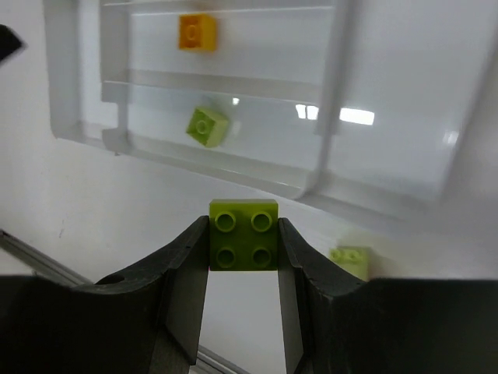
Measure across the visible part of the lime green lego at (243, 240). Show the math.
True span ≈ 3.2 cm
Endpoints: (243, 199), (243, 270)
Span in the image = 270 - 199 = 71 px
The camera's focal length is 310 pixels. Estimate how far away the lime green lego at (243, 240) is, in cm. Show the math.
Depth = focal length × true span / span in the image = 310 × 3.2 / 71 = 14.0 cm
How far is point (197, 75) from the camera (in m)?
0.324
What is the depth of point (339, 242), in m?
0.286
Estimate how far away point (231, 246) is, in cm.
13.7
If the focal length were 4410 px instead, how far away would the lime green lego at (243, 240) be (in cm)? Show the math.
Depth = focal length × true span / span in the image = 4410 × 3.2 / 71 = 198.8 cm
